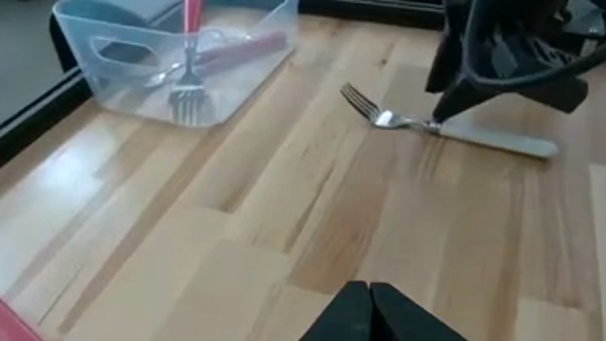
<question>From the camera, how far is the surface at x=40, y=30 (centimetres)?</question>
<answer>281.2 cm</answer>
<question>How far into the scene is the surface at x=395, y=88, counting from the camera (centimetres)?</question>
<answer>46.0 cm</answer>
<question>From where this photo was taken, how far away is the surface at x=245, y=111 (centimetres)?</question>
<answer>43.4 cm</answer>
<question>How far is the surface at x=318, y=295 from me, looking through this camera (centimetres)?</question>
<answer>28.0 cm</answer>
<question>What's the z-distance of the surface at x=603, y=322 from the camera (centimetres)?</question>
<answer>25.7 cm</answer>
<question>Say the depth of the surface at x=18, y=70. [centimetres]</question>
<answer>246.7 cm</answer>
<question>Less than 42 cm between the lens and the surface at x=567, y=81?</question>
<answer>yes</answer>
